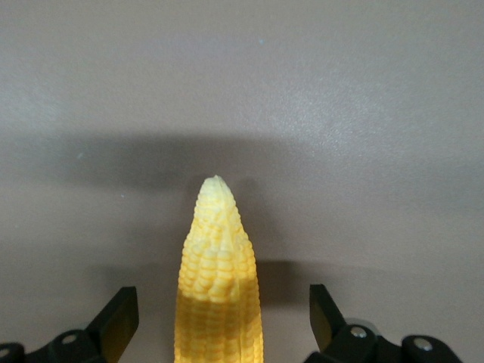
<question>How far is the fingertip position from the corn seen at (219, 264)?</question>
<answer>1.4 inches</answer>
